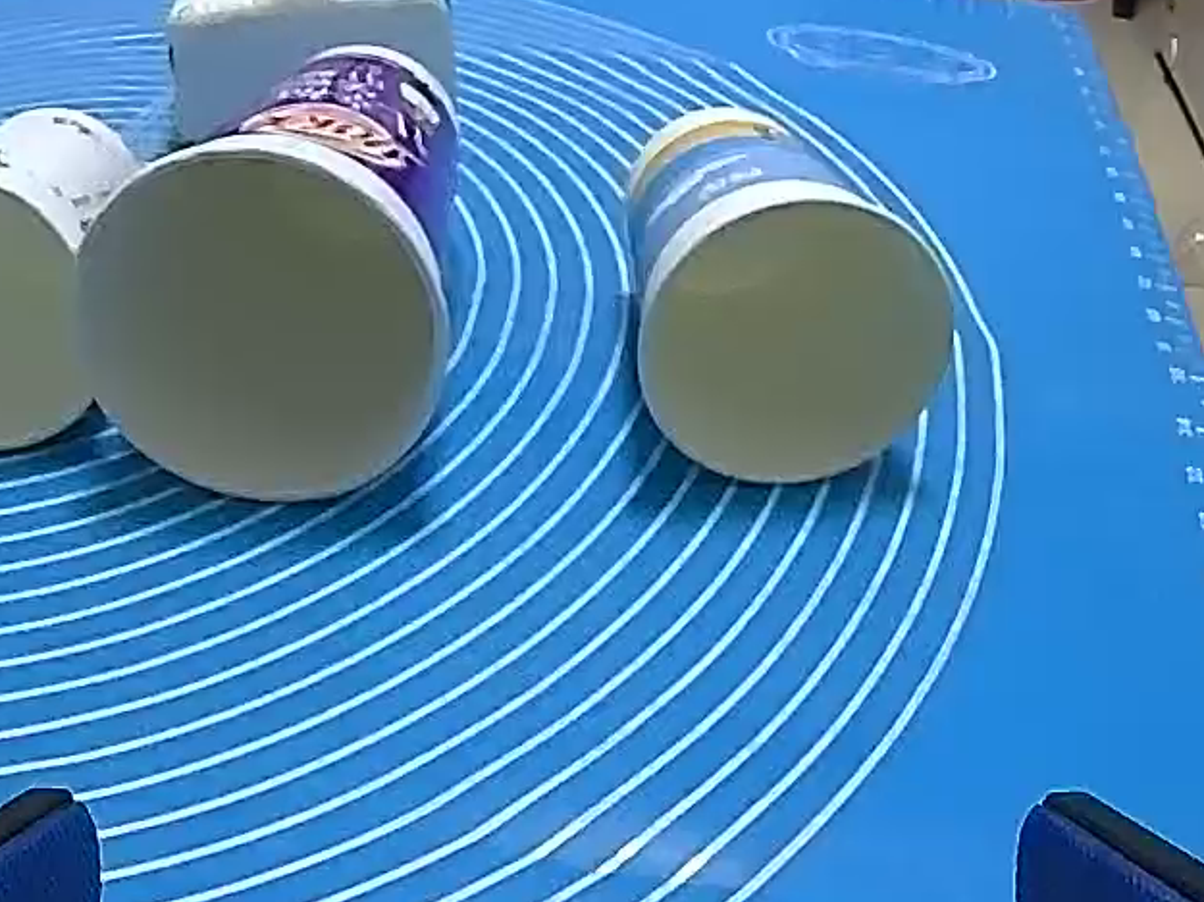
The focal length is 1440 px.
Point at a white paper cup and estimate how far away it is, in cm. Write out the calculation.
Pixel: (792, 315)
Opposite edges: (638, 303), (947, 285)
Apparent size = √((947 - 638)² + (303 - 285)²) = 310 px
Actual size ≈ 6.7 cm
Depth = focal length · actual size / apparent size = 1440 · 6.7 / 310 = 31.1 cm
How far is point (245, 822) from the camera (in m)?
0.241
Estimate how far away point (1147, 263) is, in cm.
41.7
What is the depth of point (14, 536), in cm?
29.5
